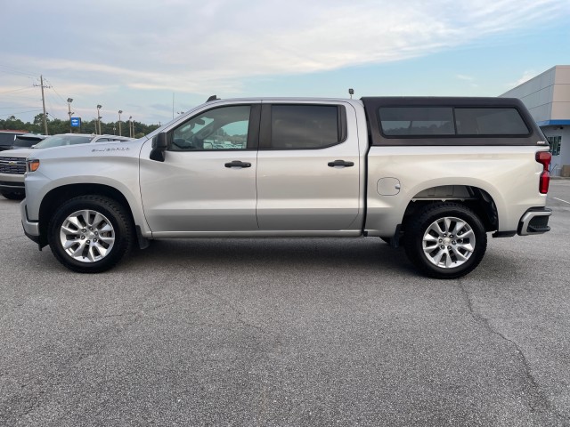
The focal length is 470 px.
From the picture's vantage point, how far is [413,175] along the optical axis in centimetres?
519

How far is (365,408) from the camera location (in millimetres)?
2725

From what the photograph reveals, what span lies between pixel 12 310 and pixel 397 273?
4013 mm

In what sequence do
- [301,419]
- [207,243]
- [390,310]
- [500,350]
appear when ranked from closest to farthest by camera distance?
[301,419] → [500,350] → [390,310] → [207,243]

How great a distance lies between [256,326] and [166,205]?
1990mm

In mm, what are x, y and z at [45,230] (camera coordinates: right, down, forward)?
(-2770, 201, 5457)

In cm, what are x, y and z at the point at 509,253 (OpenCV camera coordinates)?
(320, 58, 671)

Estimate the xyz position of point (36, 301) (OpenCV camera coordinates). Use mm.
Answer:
(-2355, 830, 4457)

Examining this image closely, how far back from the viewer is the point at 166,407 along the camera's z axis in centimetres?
271

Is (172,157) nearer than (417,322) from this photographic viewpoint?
No

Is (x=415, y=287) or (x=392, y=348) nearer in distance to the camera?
(x=392, y=348)

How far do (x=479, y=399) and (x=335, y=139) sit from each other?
321 cm

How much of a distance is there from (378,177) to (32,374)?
3.72 metres

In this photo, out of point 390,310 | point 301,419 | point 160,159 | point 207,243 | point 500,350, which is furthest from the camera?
point 207,243

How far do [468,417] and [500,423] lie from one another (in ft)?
0.54

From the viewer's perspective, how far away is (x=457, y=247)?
529 centimetres

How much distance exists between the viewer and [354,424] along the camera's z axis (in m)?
2.57

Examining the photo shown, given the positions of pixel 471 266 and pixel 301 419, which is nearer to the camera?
pixel 301 419

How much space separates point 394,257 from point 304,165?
6.82ft

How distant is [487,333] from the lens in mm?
3832

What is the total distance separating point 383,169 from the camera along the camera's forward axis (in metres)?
5.19

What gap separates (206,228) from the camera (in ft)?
17.4

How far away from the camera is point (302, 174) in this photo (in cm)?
519
